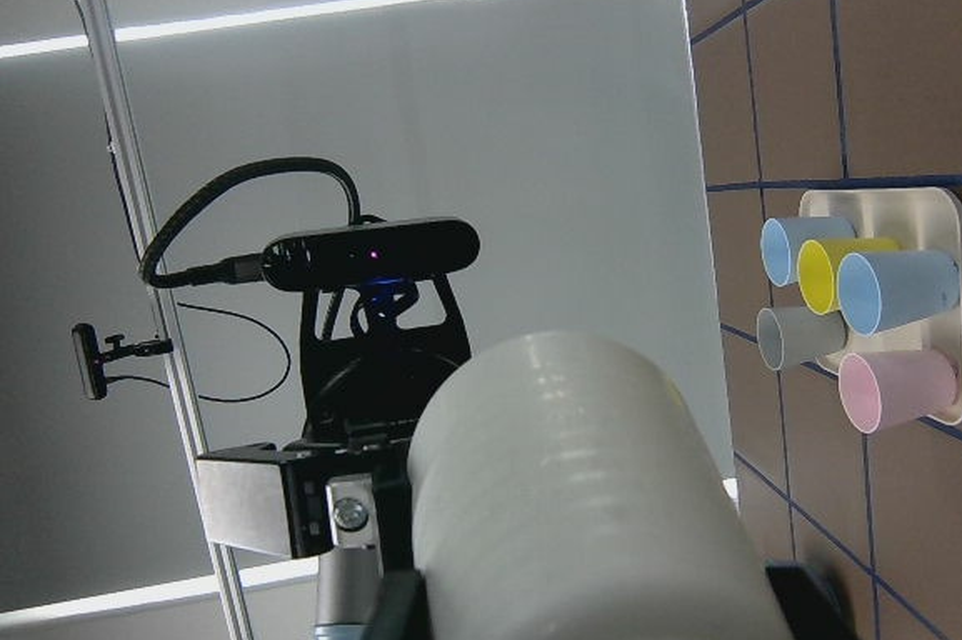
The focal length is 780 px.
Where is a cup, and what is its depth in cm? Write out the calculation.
Location: (891, 387)
Edges: (896, 352), (900, 422)
Size in pixels = √((900 − 896)² + (422 − 352)²) = 70 px
True size ≈ 6.5 cm
Distance = focal length × true size / size in pixels = 780 × 6.5 / 70 = 72.4 cm
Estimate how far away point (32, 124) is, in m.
2.12
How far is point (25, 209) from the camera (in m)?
2.16
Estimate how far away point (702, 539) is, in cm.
12.1
